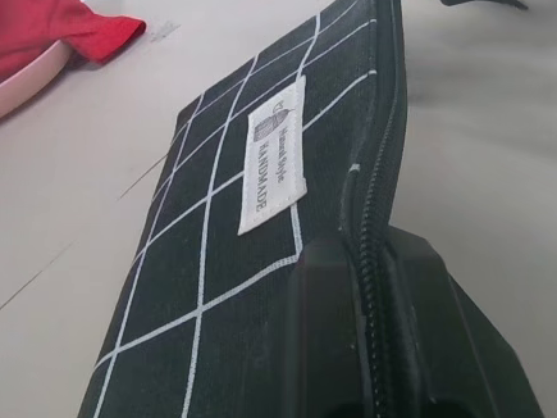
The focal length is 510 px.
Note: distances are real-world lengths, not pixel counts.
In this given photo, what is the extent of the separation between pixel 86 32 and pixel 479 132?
13.59 inches

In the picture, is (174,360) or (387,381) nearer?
(387,381)

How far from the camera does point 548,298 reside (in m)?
0.121

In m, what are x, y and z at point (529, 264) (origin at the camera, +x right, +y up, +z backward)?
(0.067, -0.015, -0.130)

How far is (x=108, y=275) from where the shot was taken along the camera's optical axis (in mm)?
201

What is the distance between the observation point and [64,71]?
43.7 cm

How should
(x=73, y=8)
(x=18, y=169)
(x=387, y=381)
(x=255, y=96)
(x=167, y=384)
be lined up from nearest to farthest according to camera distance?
1. (x=387, y=381)
2. (x=167, y=384)
3. (x=255, y=96)
4. (x=18, y=169)
5. (x=73, y=8)

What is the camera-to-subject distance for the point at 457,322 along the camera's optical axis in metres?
0.064

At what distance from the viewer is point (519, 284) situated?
12.6cm

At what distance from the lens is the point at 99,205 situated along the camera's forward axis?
0.809 feet

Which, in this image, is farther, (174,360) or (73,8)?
(73,8)

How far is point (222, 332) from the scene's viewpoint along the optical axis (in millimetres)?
118

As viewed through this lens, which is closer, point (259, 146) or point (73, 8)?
point (259, 146)

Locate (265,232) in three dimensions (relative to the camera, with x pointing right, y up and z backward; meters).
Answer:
(-0.003, -0.006, -0.128)

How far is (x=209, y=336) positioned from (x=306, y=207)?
38mm

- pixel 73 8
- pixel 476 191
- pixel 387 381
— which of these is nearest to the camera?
pixel 387 381

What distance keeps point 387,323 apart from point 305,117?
9.3 centimetres

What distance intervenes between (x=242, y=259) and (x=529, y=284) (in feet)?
0.243

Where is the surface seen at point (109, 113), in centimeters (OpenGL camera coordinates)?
(-10.8, 6.1, -33.2)

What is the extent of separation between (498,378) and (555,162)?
11.7cm

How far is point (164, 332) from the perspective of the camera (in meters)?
0.136

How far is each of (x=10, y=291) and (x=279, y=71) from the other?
146mm

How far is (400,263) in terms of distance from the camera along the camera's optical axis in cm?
7.1
